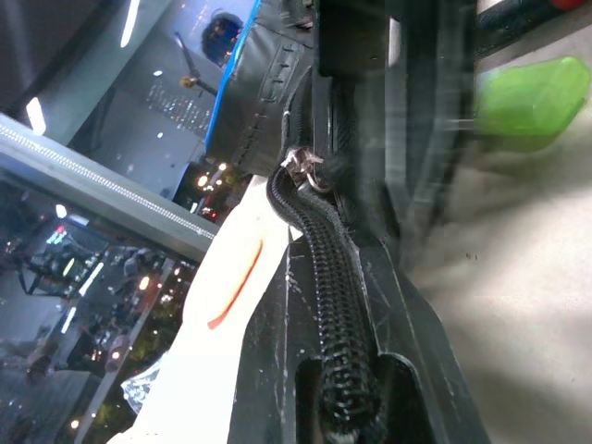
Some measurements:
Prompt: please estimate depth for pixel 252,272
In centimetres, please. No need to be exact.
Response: 38

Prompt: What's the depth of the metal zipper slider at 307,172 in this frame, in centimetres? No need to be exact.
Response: 11

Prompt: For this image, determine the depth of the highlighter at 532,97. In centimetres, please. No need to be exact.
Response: 13

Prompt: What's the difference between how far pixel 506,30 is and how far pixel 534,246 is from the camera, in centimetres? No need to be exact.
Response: 6

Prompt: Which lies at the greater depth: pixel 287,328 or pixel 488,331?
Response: pixel 488,331

